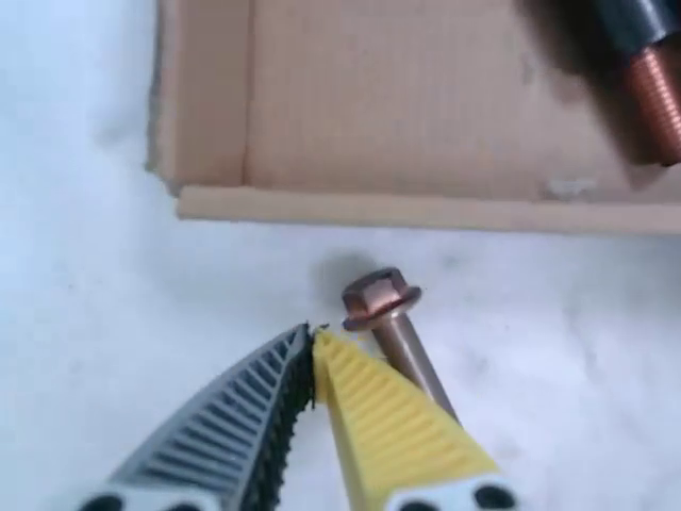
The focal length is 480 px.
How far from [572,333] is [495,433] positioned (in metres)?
0.053

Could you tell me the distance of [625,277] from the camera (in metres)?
0.208

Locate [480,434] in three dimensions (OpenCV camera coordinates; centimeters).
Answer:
(5.5, 7.1, 19.1)

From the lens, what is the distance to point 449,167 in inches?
7.15

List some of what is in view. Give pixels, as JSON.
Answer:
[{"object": "copper bolt", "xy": [387, 319]}, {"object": "cardboard box", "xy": [426, 209]}]

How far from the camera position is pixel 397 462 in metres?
0.088

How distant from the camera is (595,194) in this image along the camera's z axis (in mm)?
195

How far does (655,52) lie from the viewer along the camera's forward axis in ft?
0.582

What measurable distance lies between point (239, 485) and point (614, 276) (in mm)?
187

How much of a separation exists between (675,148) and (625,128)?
20mm

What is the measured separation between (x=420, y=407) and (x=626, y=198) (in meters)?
0.150

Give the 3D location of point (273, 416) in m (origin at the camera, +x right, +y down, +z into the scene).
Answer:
(-0.013, 0.033, 0.098)

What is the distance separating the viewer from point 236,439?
0.090 meters

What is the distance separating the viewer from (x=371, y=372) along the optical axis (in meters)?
0.115

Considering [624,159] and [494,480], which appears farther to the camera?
[624,159]

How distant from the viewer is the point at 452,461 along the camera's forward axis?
8.6 centimetres

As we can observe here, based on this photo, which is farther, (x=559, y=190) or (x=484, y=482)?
(x=559, y=190)

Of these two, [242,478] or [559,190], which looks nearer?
[242,478]
